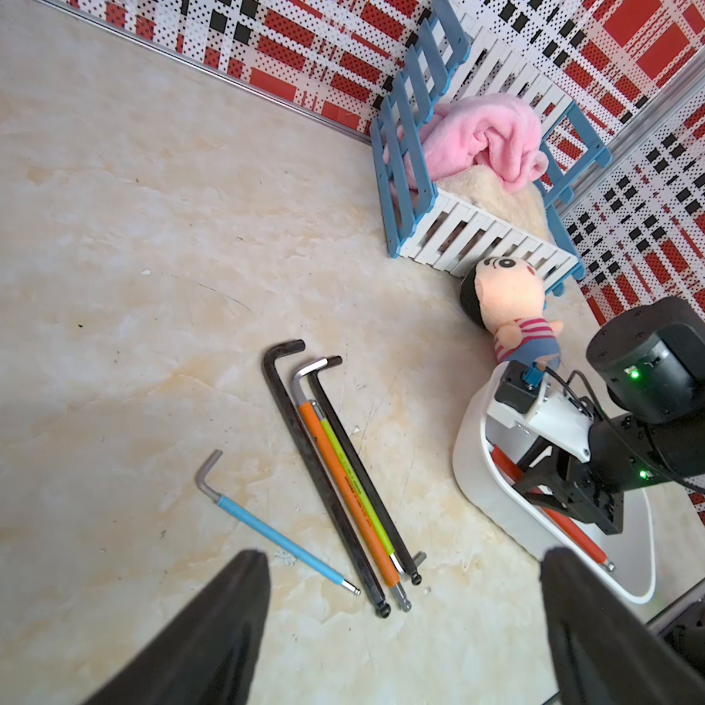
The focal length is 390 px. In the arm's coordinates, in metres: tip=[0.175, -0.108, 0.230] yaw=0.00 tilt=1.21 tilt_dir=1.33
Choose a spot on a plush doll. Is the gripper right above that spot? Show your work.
Plush doll: pixel (503, 287)
Where the gripper would land: (202, 639)
Error right in the picture ≈ 0.245 m
Error up in the picture ≈ 0.350 m
Picture right, in the arm's axes = (cos(yaw), sin(yaw)) = (cos(0.00), sin(0.00)) = (1.000, 0.000)
Picture up, in the arm's axes = (-sin(yaw), cos(yaw)) = (0.000, 1.000)
Move = error right · picture right + error up · picture up = 0.245 · (1.000, 0.000) + 0.350 · (0.000, 1.000) = (0.245, 0.350) m
Target = tip + move = (0.175, -0.108) + (0.245, 0.350) = (0.420, 0.242) m
Distance to move = √(0.245² + 0.350²) = 0.427 m
Lined up (within 0.02 m)? 0.427 ≥ 0.02, so no
